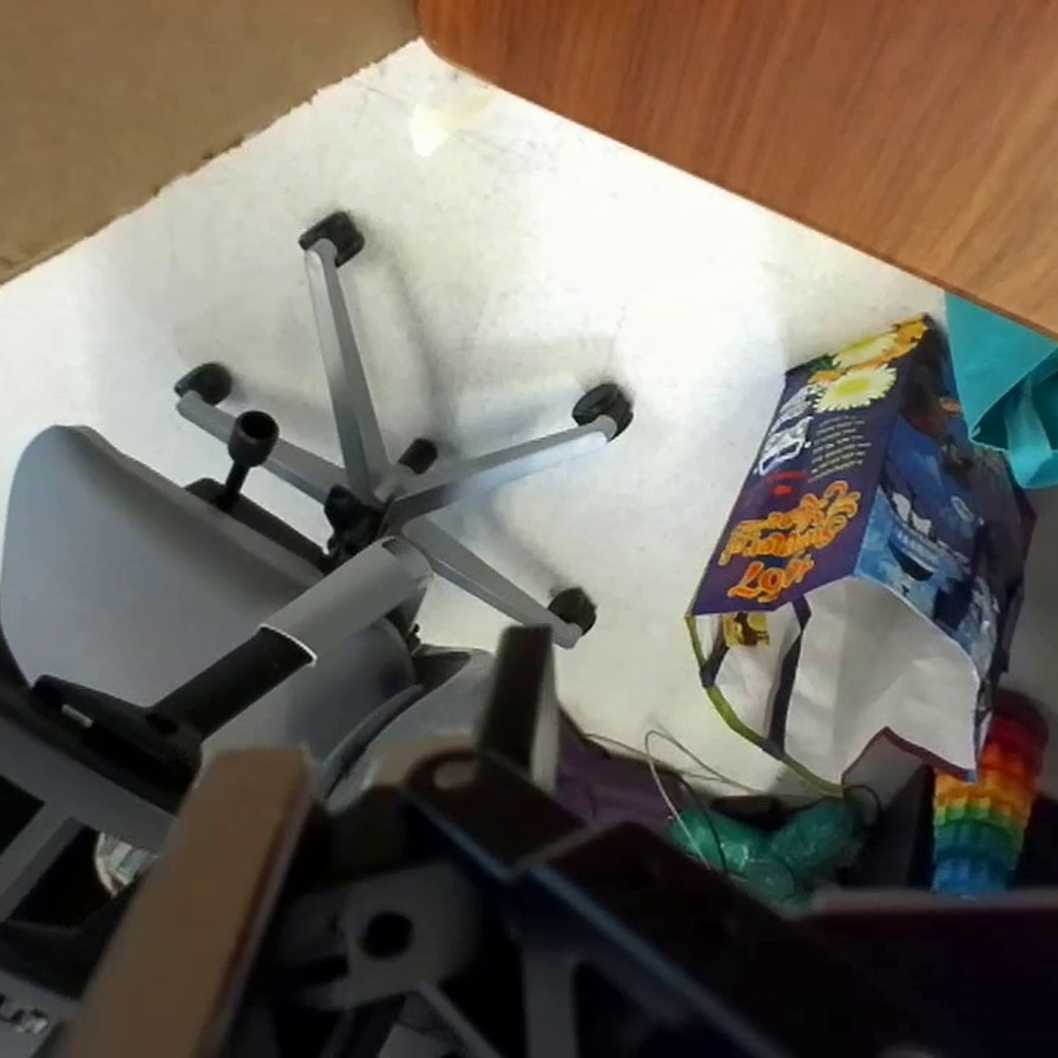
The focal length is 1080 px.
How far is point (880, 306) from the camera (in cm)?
117.8
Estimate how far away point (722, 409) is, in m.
1.337
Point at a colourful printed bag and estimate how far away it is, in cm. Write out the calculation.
Position in the image: (855, 604)
Opposite edges: (807, 776), (934, 325)
Span in pixels = √((934 − 807)² + (776 − 325)²) = 469 px
Real span ≈ 49.2 cm
Depth = focal length × real span ÷ span in pixels = 1080 × 49.2 ÷ 469 = 113.3 cm
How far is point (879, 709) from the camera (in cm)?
111.1
